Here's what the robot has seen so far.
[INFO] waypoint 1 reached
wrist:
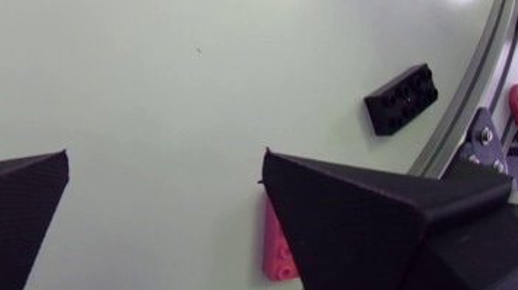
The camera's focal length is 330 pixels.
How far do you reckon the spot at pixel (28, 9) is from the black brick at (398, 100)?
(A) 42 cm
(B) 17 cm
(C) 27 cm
(C) 27 cm

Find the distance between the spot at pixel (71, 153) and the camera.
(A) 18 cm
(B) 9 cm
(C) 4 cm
(A) 18 cm

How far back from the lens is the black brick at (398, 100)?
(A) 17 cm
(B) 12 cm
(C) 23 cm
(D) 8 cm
(C) 23 cm

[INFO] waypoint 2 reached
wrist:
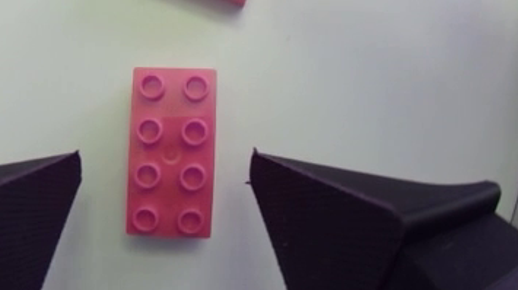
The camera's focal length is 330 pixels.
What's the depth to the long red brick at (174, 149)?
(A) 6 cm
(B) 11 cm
(B) 11 cm

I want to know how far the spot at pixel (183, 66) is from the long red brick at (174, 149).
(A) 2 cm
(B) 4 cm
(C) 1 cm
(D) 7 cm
(B) 4 cm

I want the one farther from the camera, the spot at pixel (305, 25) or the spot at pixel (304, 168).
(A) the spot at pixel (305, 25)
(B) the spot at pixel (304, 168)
(A) the spot at pixel (305, 25)

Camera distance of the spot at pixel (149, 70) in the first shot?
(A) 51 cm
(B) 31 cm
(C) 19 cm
(C) 19 cm

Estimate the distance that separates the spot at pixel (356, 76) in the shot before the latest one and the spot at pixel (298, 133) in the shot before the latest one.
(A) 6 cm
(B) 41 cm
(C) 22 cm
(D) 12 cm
(A) 6 cm

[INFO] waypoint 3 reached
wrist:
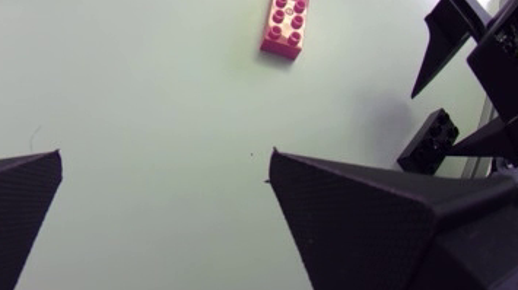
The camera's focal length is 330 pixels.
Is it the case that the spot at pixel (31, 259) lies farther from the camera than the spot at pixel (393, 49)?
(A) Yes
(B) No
(B) No

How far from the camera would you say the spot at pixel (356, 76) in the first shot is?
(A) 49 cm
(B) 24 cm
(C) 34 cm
(B) 24 cm

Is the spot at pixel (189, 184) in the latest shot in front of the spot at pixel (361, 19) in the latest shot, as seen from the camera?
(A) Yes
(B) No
(A) Yes

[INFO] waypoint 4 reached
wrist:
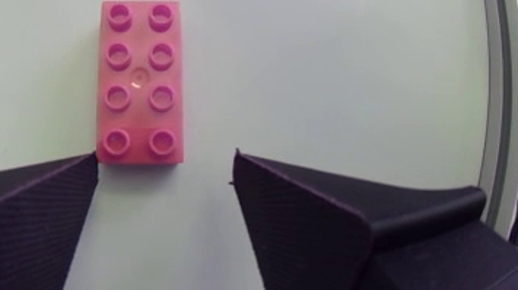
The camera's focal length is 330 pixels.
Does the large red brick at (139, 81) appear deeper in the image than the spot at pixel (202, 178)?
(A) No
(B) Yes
(A) No

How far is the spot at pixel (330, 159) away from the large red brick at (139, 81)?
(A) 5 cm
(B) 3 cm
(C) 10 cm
(C) 10 cm

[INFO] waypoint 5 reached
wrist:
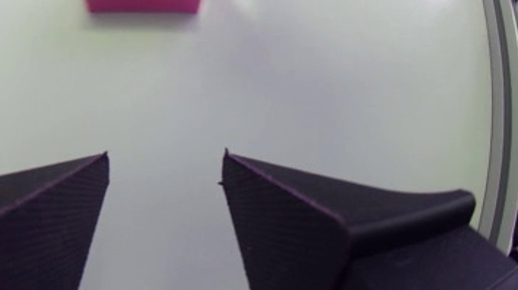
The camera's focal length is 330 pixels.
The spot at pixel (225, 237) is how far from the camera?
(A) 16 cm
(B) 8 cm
(A) 16 cm

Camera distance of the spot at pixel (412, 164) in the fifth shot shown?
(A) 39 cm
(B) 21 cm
(B) 21 cm

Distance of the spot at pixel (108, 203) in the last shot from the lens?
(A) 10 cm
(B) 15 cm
(B) 15 cm

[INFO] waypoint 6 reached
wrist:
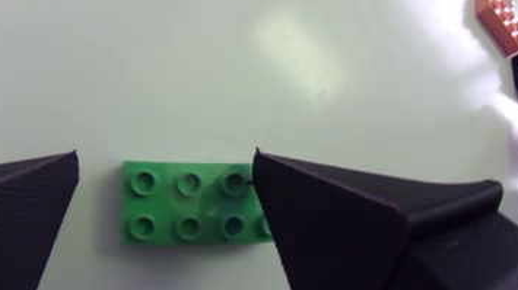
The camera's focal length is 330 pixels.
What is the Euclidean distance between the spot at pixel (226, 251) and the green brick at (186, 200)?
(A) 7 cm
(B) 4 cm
(B) 4 cm

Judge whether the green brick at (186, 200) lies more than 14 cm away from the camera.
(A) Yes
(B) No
(B) No

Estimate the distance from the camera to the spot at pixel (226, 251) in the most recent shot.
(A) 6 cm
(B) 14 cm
(B) 14 cm

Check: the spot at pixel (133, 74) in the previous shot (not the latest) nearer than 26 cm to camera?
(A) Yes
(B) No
(A) Yes

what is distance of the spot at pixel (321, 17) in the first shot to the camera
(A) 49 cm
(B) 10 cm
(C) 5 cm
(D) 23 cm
(D) 23 cm

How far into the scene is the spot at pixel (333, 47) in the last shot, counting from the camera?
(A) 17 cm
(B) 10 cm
(A) 17 cm

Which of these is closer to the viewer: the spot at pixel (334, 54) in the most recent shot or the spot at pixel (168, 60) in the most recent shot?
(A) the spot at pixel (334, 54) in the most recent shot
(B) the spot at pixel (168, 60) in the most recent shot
(B) the spot at pixel (168, 60) in the most recent shot

